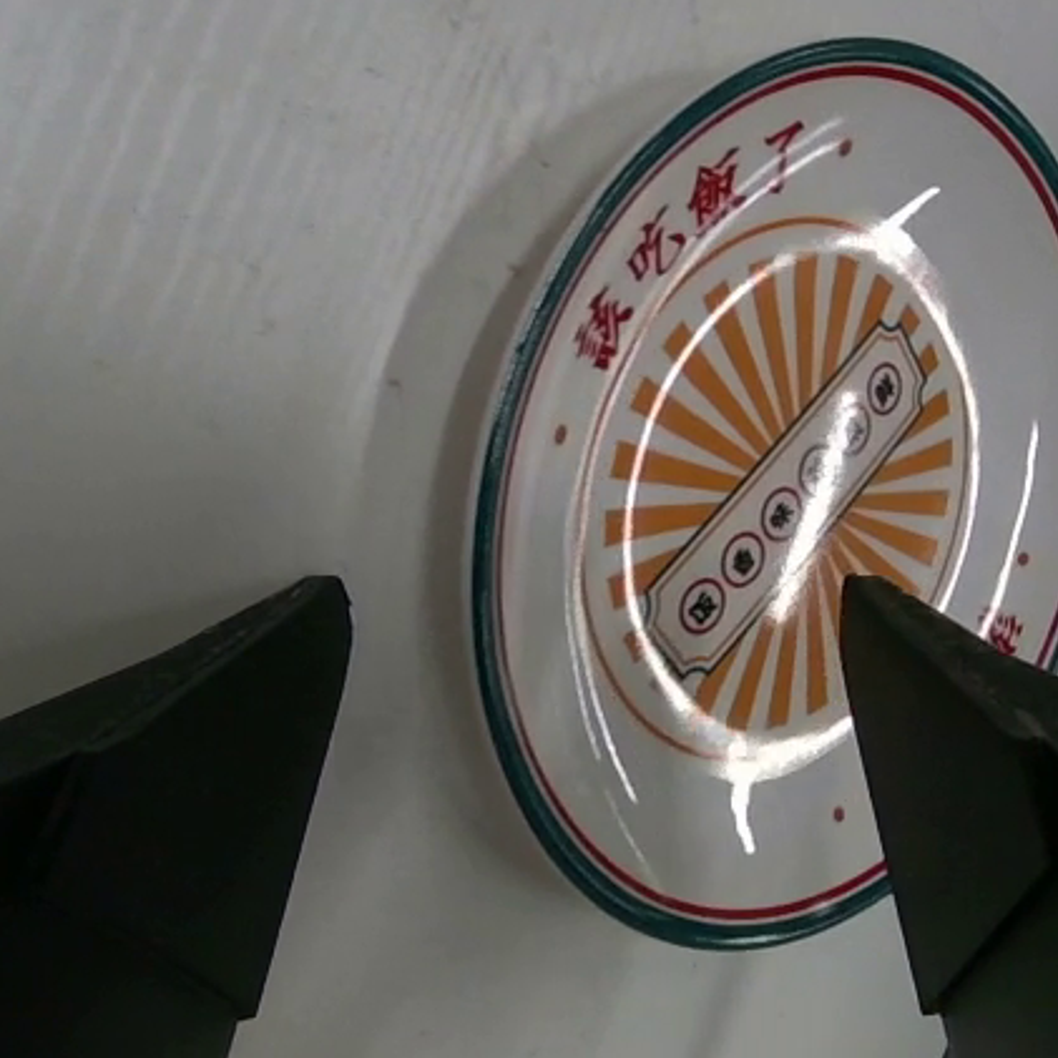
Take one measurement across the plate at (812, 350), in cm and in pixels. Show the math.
True size: about 17.1 cm
Edge pixels: (674, 941), (907, 44)
Size in pixels = sqrt((907 - 674)^2 + (941 - 44)^2) = 927 px
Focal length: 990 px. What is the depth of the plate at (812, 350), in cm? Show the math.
Depth = focal length * true size / size in pixels = 990 * 17.1 / 927 = 18.3 cm
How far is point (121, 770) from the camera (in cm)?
8.4
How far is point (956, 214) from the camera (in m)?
0.21
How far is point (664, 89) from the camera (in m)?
0.17
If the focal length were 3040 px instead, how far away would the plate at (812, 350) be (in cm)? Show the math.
Depth = focal length * true size / size in pixels = 3040 * 17.1 / 927 = 56.1 cm
